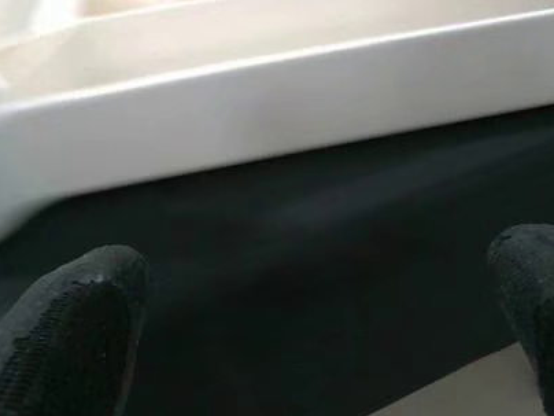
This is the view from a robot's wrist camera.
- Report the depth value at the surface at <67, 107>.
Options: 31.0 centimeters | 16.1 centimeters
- 16.1 centimeters
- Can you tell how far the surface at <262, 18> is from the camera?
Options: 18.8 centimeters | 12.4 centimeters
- 18.8 centimeters
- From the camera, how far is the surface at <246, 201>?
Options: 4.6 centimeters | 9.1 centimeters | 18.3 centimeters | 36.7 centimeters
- 18.3 centimeters
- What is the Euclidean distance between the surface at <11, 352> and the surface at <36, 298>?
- 1.1 centimeters
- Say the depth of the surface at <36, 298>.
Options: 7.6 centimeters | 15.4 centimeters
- 7.6 centimeters
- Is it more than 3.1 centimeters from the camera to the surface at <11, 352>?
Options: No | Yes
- Yes
